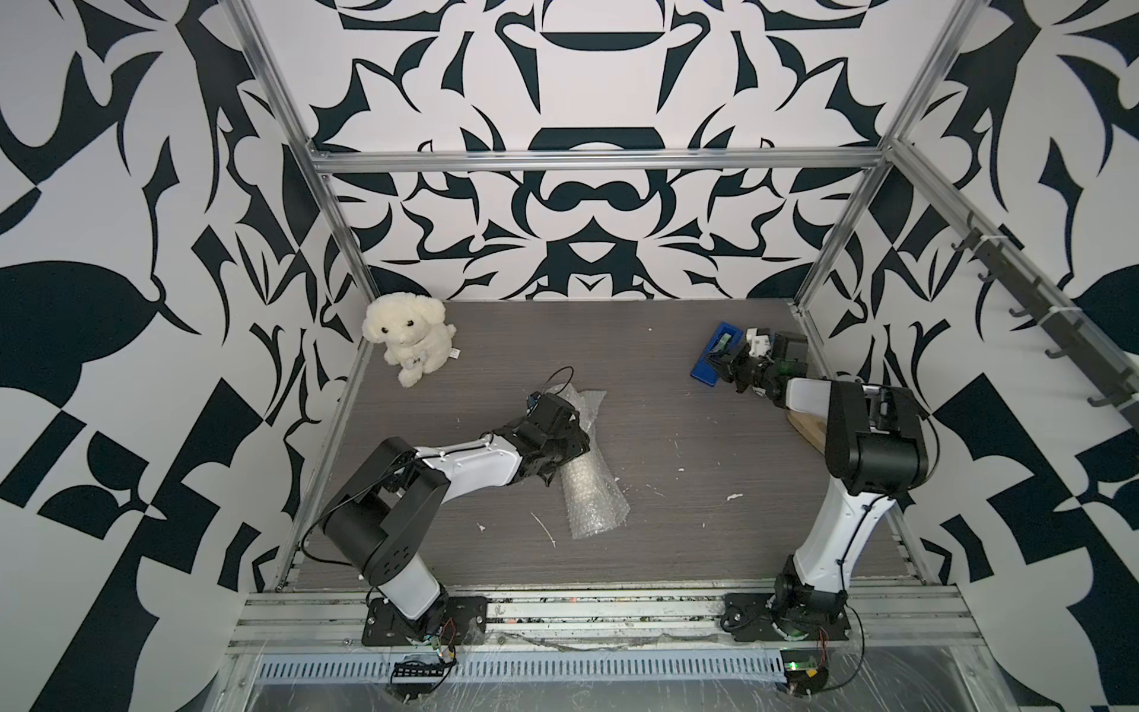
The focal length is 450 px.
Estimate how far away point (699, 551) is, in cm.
83.6
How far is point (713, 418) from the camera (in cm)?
101.0
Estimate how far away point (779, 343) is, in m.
0.846
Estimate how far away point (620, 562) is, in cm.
82.1
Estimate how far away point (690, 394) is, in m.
1.045
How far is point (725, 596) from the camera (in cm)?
77.6
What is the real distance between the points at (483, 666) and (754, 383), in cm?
69.4
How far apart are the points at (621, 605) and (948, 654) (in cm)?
52.9
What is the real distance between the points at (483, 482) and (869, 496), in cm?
48.7
